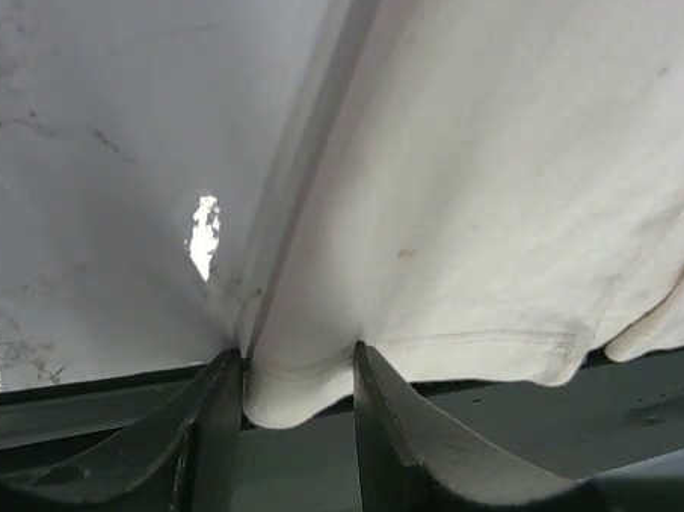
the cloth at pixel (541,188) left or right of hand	Right.
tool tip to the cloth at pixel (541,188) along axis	24 mm.
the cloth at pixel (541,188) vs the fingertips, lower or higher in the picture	Higher.
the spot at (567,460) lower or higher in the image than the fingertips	Lower.
